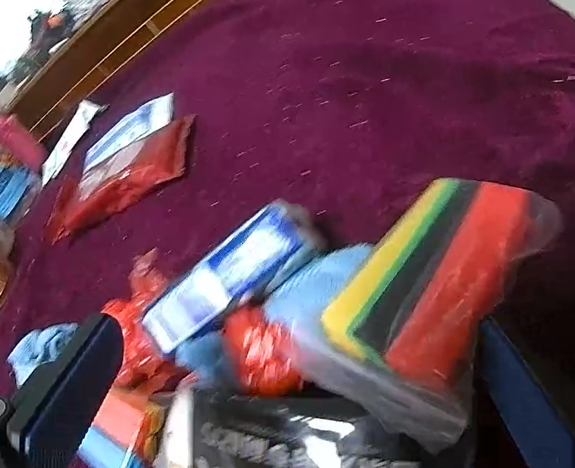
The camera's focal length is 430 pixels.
Pick the nearer of the spot at 384,214 and the spot at 416,39. Return JSON.
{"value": "spot at 384,214"}
Pick the nearer of the spot at 432,116 and the spot at 482,320. Return JSON.
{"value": "spot at 482,320"}
Pick the nearer of the spot at 330,129 and the spot at 425,156. Return JSON.
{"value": "spot at 425,156"}
Camera distance of the spot at 113,410 (centimetres)? Return JSON.
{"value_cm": 19}
How much distance lies between the spot at 482,320 and the spot at 416,39, point to point (centimetres)? Return JSON.
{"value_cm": 20}
